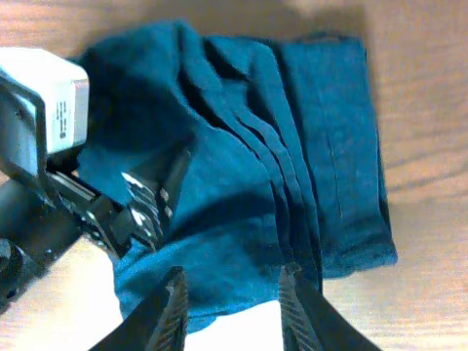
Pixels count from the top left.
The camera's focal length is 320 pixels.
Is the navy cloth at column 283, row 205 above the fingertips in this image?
yes
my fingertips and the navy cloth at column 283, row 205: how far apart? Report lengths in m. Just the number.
0.195
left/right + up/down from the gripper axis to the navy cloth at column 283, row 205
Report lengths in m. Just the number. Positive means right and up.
[0.046, -0.072]
